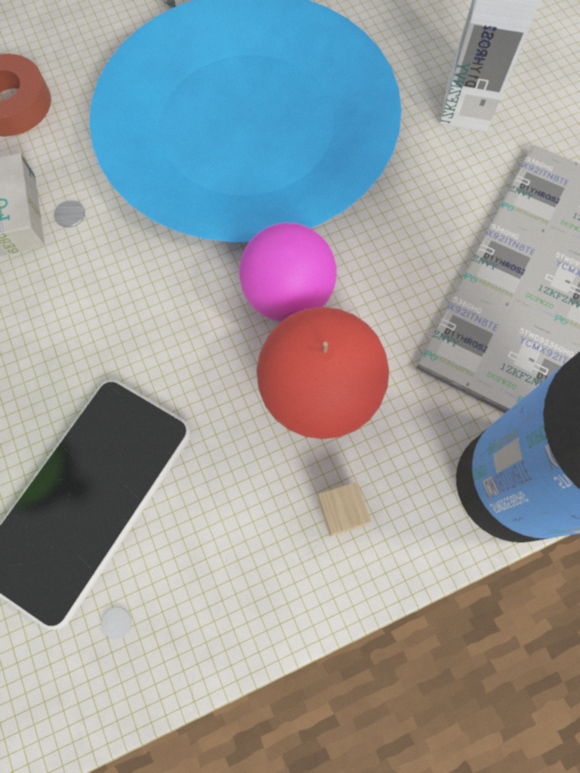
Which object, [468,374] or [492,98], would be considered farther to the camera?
[492,98]

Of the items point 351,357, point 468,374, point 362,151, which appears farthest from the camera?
point 362,151

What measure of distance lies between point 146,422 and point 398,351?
0.182 meters

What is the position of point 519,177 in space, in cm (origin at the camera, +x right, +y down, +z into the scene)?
(17.6, -16.1, 45.7)

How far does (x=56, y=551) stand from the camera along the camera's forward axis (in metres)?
0.377

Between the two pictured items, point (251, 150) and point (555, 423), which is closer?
point (555, 423)

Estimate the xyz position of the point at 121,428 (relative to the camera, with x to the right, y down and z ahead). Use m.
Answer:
(-0.114, 0.028, 0.401)

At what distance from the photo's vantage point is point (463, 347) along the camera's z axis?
413 mm

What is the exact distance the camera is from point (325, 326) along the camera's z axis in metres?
0.350

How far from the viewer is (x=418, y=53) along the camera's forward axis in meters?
0.510

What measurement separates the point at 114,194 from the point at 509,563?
0.394 metres

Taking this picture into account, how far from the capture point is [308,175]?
46.7 centimetres

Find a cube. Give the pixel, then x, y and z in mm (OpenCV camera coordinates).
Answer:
[343, 509], at (33, 75, 365)

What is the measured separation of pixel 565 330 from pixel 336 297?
16.2 centimetres

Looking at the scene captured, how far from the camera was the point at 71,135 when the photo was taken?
0.489 meters

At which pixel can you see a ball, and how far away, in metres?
(287, 270), 0.375 metres

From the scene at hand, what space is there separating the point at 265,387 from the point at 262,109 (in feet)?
0.860

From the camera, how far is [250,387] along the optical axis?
0.418m

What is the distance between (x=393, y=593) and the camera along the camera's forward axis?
0.373 metres
